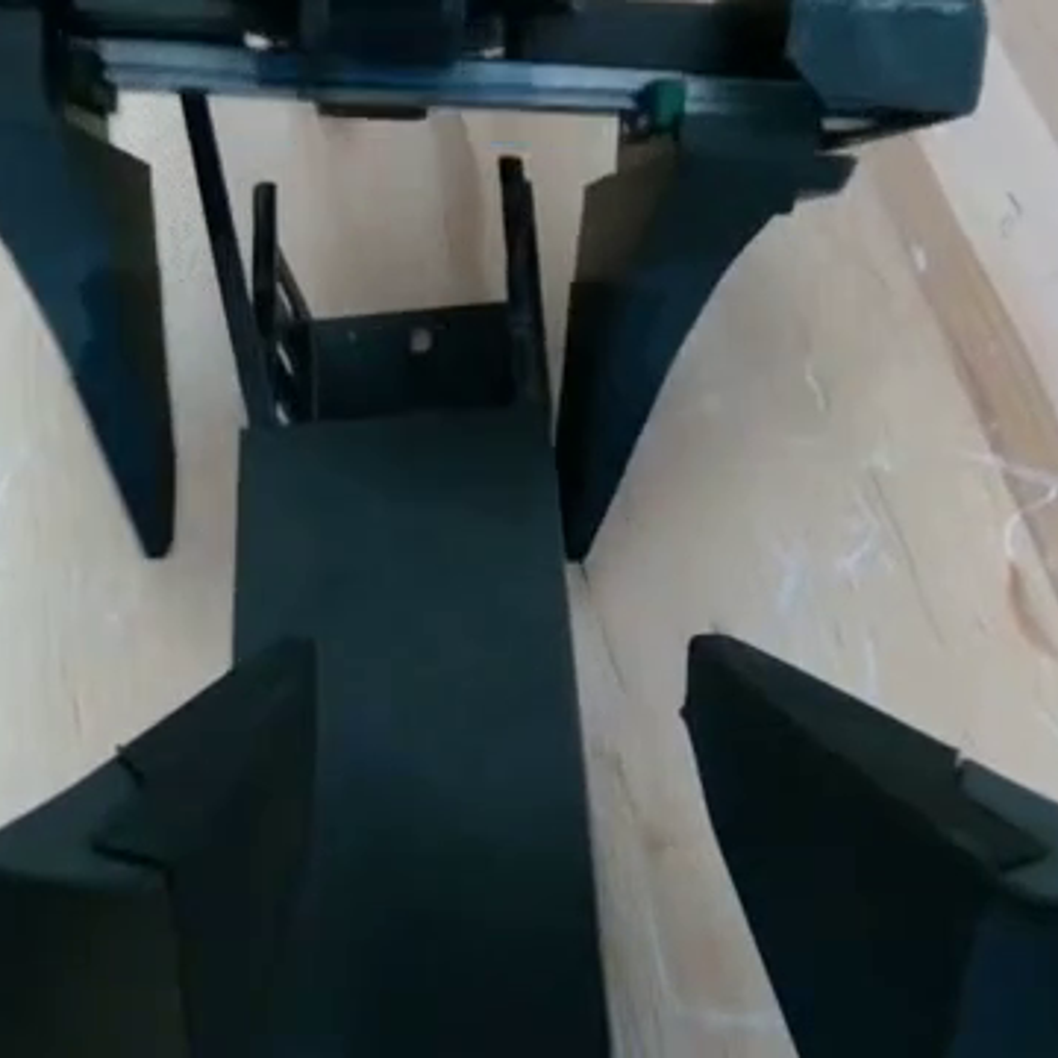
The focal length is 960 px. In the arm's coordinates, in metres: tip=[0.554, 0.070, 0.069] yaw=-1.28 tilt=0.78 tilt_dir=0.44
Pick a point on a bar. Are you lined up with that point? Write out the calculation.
Bar: at (412, 733)
Going straight down, the gripper lands at: (534, 732)
Gap right in the picture ≈ -0.018 m
Gap up in the picture ≈ 0.000 m
Picture right, in the arm's axes = (cos(yaw), sin(yaw)) = (cos(-1.28), sin(-1.28)) = (0.287, -0.958)
Picture up, in the arm's axes = (-sin(yaw), cos(yaw)) = (0.958, 0.287)
Move = gap right · picture right + gap up · picture up = -0.018 · (0.287, -0.958) + 0.000 · (0.958, 0.287) = (-0.005, 0.017) m
Target = tip + move = (0.554, 0.070) + (-0.005, 0.017) = (0.549, 0.087) m
Length of the move = √((-0.005)² + 0.017²) = 0.018 m
Lined up (within 0.02 m)? 0.018 < 0.02, so yes
